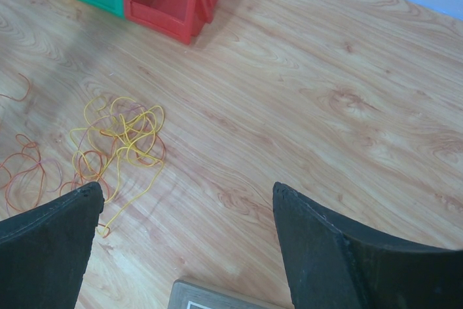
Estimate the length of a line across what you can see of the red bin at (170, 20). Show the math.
True size ≈ 11.2 cm
Edges: (135, 22), (209, 22)
Apparent size = 209 - 135 = 74 px
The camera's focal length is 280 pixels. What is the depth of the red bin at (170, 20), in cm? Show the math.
Depth = focal length × true size / apparent size = 280 × 11.2 / 74 = 42.4 cm
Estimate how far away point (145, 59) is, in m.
0.442
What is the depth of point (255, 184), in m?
0.362
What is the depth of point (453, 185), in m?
0.308
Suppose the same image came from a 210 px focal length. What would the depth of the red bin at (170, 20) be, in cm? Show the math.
Depth = focal length × true size / apparent size = 210 × 11.2 / 74 = 31.8 cm
